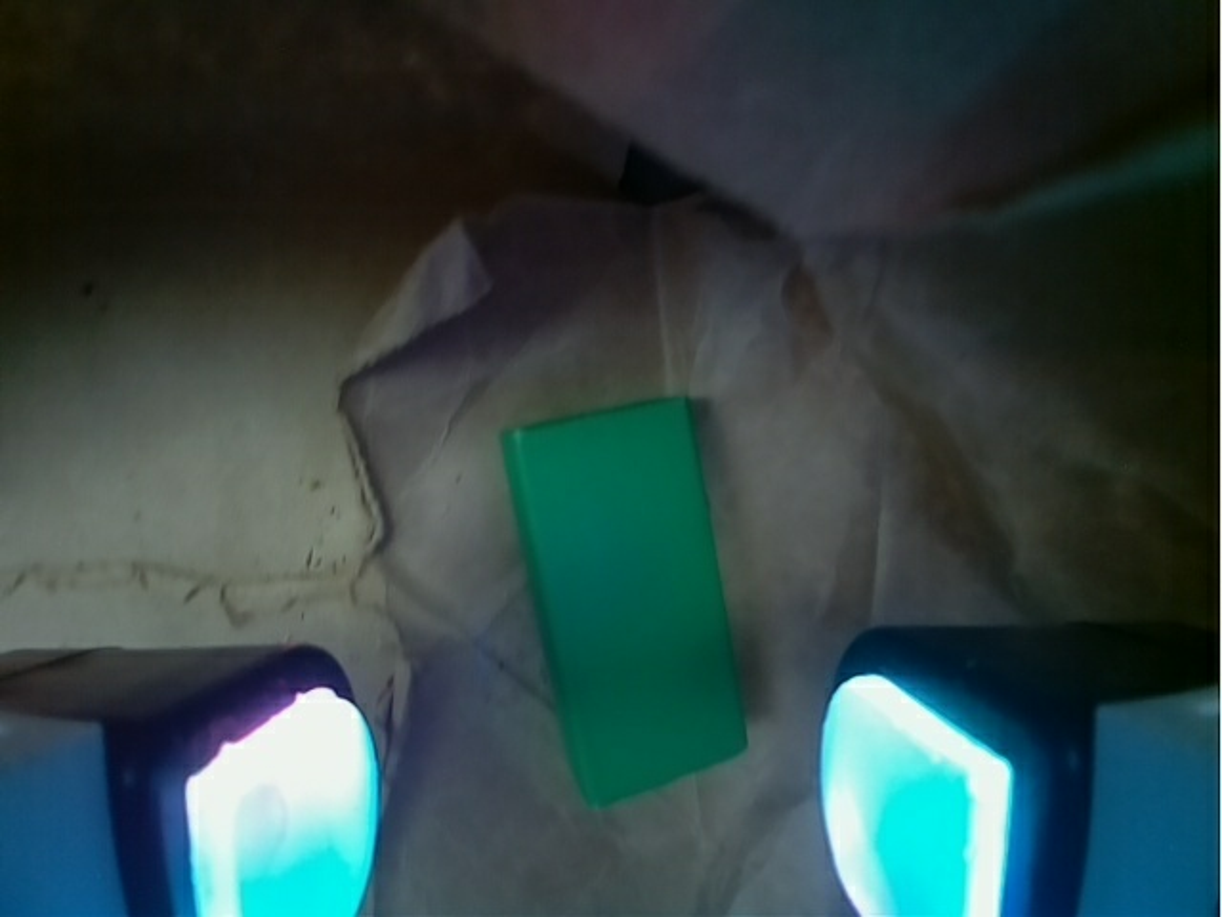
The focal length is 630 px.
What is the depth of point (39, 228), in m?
0.10
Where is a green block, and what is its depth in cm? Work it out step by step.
Location: (608, 482)
Endpoints: (593, 413), (667, 782)
Apparent size = √((667 − 593)² + (782 − 413)²) = 376 px
Actual size ≈ 6.0 cm
Depth = focal length × actual size / apparent size = 630 × 6.0 / 376 = 10.1 cm
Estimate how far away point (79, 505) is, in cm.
9.7
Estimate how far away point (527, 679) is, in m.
0.11
